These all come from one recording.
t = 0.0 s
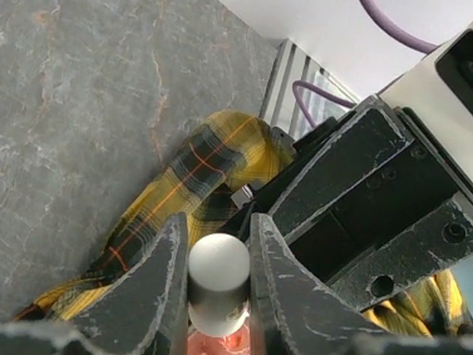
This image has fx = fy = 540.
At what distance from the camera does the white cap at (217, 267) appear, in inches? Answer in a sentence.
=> In camera coordinates, the white cap at (217, 267) has a depth of 4.7 inches.
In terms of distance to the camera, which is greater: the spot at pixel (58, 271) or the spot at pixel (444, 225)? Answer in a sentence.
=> Ranking the spot at pixel (58, 271) and the spot at pixel (444, 225) by depth, the farther comes out as the spot at pixel (58, 271).
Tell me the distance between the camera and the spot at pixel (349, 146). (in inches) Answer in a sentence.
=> The image puts the spot at pixel (349, 146) at a depth of 8.2 inches.
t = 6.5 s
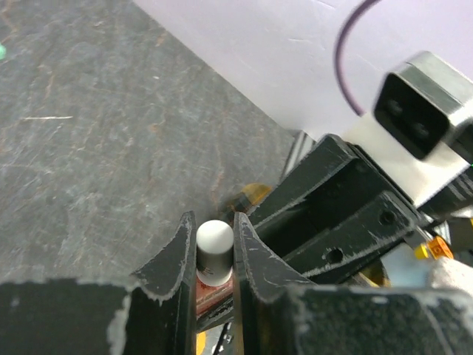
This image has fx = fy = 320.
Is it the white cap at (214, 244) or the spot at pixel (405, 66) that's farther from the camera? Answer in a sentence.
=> Between the white cap at (214, 244) and the spot at pixel (405, 66), the greater distance from the camera belongs to the spot at pixel (405, 66).
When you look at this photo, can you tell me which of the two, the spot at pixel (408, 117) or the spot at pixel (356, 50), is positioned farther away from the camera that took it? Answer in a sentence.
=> Comparing how far the spot at pixel (408, 117) and the spot at pixel (356, 50) are from the camera, the farther is the spot at pixel (356, 50).
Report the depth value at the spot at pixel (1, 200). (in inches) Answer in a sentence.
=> Relative to the camera, the spot at pixel (1, 200) sits at a depth of 14.9 inches.
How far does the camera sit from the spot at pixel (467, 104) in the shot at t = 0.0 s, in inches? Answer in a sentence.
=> The spot at pixel (467, 104) in the shot at t = 0.0 s has a depth from the camera of 8.2 inches.
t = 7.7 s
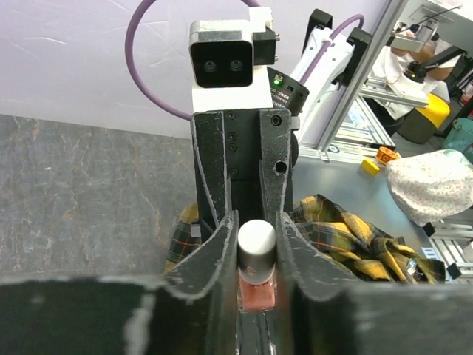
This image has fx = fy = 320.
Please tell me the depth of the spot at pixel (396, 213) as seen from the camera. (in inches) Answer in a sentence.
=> Along the camera's viewing axis, the spot at pixel (396, 213) is 30.7 inches out.
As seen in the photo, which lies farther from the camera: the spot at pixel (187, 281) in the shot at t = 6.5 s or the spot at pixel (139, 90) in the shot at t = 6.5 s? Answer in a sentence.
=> Of the spot at pixel (187, 281) in the shot at t = 6.5 s and the spot at pixel (139, 90) in the shot at t = 6.5 s, the one farther from the camera is the spot at pixel (139, 90) in the shot at t = 6.5 s.
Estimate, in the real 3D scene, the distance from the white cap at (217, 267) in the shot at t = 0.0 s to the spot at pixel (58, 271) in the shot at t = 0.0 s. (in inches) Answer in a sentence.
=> The distance from the white cap at (217, 267) in the shot at t = 0.0 s to the spot at pixel (58, 271) in the shot at t = 0.0 s is 13.1 inches.
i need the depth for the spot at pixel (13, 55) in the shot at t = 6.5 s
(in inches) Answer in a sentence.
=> The distance between the camera and the spot at pixel (13, 55) in the shot at t = 6.5 s comes out to 18.7 inches.
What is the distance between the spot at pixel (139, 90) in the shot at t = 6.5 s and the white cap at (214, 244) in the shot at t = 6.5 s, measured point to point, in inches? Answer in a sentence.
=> A straight line from the spot at pixel (139, 90) in the shot at t = 6.5 s to the white cap at (214, 244) in the shot at t = 6.5 s would be 20.8 inches long.
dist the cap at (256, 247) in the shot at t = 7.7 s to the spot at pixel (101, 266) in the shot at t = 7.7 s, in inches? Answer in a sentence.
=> In the real scene, the cap at (256, 247) in the shot at t = 7.7 s and the spot at pixel (101, 266) in the shot at t = 7.7 s are separated by 18.7 inches, point to point.
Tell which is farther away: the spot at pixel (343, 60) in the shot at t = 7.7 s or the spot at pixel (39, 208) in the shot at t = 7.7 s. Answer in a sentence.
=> In terms of distance to the camera, between the spot at pixel (343, 60) in the shot at t = 7.7 s and the spot at pixel (39, 208) in the shot at t = 7.7 s the larger belongs to the spot at pixel (39, 208) in the shot at t = 7.7 s.
